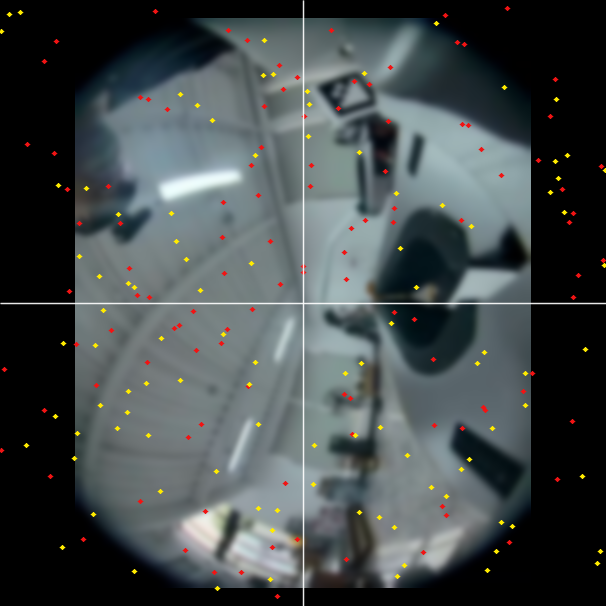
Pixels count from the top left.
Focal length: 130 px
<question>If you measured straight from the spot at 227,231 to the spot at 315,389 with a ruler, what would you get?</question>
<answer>4.23 m.</answer>
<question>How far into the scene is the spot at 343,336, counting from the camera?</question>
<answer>4.42 m.</answer>
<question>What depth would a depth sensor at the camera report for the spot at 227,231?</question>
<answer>1.59 m.</answer>
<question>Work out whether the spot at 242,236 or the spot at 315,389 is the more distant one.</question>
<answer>The spot at 315,389.</answer>
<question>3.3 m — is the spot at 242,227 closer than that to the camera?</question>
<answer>Yep.</answer>
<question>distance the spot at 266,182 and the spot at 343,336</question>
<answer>4.70 m.</answer>
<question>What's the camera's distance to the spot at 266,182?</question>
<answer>2.01 m.</answer>
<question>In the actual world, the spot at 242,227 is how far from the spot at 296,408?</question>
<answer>4.47 m.</answer>
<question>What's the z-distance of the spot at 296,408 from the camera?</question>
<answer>3.18 m.</answer>
